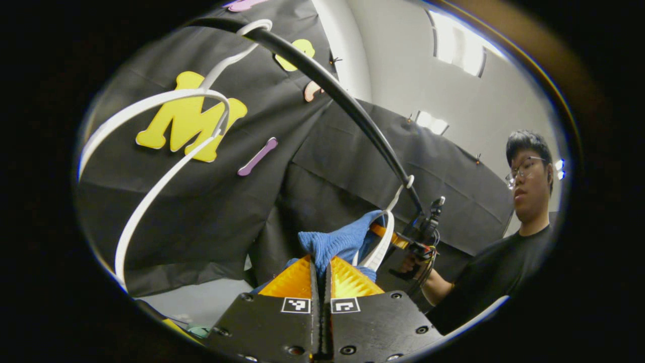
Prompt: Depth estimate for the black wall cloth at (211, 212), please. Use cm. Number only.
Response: 62.8

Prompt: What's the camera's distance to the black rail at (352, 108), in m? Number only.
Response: 0.138

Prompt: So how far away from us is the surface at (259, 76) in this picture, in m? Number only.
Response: 0.430

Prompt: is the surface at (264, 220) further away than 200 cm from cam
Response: No

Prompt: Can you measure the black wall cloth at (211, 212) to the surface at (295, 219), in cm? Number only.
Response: 50.7

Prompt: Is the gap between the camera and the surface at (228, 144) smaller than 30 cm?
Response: No

